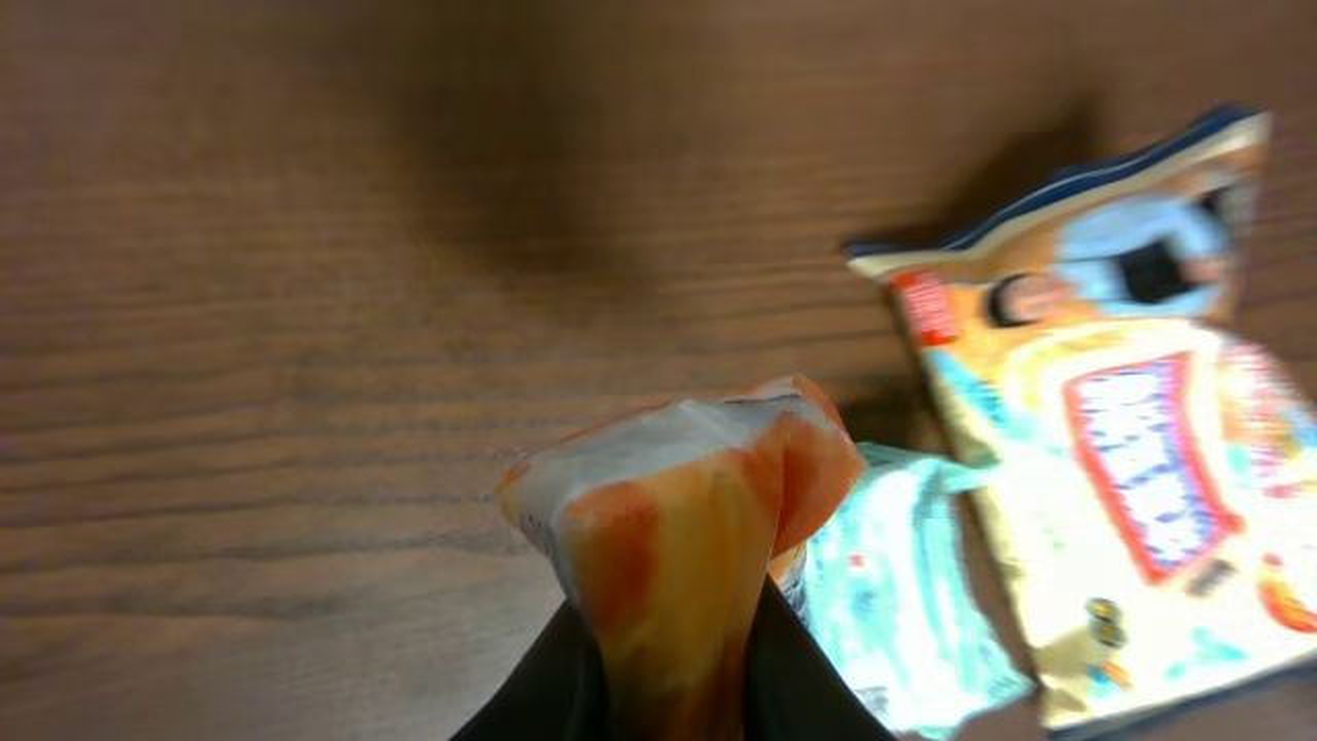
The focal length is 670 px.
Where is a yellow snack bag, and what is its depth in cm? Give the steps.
Pixel: (1136, 414)
Opposite edges: (1054, 179), (1242, 681)
Span in the image = sqrt((1242 - 1054)**2 + (681 - 179)**2) = 536 px
True span ~ 19.0 cm
Distance from the camera = focal length * true span / span in the image = 670 * 19.0 / 536 = 23.8 cm
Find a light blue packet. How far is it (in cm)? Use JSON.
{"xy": [894, 618], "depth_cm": 22.1}
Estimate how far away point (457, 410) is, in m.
0.218
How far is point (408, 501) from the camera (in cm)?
21.5
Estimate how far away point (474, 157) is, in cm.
21.5
